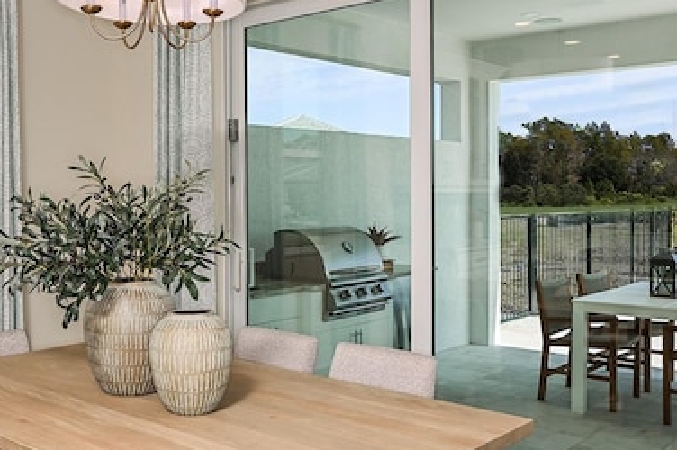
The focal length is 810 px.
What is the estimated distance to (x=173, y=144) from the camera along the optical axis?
4.07 metres

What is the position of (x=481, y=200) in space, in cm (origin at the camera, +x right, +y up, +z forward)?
(56, 10, 327)

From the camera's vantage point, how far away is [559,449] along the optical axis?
3131 mm

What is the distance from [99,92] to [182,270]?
7.88 feet

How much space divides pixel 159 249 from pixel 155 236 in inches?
1.5

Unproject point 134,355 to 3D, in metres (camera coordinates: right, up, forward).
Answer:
(-0.59, -0.37, 2.29)

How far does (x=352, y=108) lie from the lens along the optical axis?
3686 millimetres

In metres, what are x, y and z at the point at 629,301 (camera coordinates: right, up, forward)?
(1.03, -0.27, 2.98)

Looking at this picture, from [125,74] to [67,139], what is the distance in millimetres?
491

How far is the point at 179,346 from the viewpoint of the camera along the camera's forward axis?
2.08 metres

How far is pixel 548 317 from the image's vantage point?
3156 millimetres

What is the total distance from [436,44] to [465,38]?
14cm

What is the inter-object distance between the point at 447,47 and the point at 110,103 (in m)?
2.06

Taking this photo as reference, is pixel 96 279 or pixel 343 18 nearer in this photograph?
pixel 96 279

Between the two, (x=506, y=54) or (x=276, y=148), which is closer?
(x=506, y=54)

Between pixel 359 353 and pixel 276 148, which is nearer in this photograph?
pixel 359 353

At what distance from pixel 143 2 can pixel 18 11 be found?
1868 mm

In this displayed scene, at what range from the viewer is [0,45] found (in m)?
3.76

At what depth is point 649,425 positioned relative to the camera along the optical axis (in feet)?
9.62

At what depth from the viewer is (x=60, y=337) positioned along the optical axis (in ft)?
13.8

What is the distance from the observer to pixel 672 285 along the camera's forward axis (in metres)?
2.88

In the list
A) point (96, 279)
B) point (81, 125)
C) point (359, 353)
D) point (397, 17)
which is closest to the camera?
point (96, 279)

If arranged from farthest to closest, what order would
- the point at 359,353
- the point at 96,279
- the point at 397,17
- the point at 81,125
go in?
the point at 81,125, the point at 397,17, the point at 359,353, the point at 96,279
